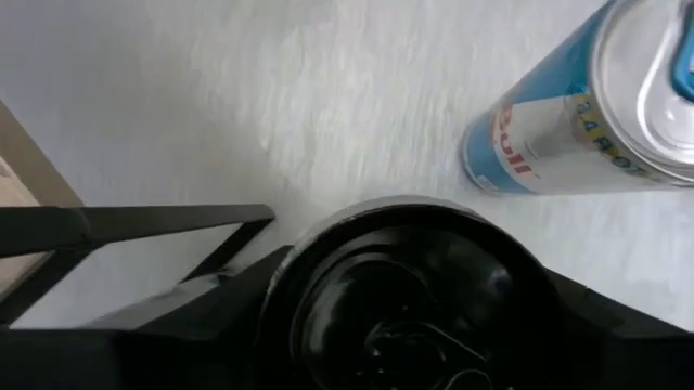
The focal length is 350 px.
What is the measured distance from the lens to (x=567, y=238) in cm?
20.7

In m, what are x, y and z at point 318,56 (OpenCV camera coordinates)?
(-0.020, -0.089, 0.220)

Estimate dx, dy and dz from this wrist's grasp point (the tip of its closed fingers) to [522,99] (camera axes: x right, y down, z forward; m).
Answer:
(0.049, -0.053, 0.011)

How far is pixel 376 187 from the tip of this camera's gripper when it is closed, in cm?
11.1

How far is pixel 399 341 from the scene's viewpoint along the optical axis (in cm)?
7.2

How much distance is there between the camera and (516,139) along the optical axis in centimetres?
12.8

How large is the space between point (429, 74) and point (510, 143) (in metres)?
0.097

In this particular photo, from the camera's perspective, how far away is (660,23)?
0.242 feet

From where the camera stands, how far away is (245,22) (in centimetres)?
22.4

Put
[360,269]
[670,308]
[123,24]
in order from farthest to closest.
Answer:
1. [123,24]
2. [670,308]
3. [360,269]

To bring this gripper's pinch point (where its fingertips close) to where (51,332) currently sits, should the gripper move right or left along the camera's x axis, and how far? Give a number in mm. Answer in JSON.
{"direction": "left", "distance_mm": 41}

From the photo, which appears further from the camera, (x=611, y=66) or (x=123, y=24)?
(x=123, y=24)

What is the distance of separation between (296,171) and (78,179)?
5.93 inches

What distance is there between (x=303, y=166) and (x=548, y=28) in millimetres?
170

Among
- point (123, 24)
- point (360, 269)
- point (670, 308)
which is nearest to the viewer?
point (360, 269)

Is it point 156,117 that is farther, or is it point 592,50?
point 156,117

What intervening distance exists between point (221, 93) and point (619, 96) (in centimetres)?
21.1

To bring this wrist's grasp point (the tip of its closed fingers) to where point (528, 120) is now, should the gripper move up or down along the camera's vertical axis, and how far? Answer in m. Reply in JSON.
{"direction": "up", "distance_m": 0.045}

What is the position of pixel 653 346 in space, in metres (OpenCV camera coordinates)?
(0.043, 0.021, 0.049)

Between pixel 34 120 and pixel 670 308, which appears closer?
pixel 670 308

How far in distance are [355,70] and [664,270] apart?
21.8 cm

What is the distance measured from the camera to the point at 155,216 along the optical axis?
107mm

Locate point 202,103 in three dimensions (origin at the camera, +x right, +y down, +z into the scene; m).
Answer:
(-0.096, -0.062, 0.227)

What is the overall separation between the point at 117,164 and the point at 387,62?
189 millimetres

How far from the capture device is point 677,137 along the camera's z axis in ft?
0.239

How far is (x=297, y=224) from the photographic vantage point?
0.724 ft

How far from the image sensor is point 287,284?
0.072 meters
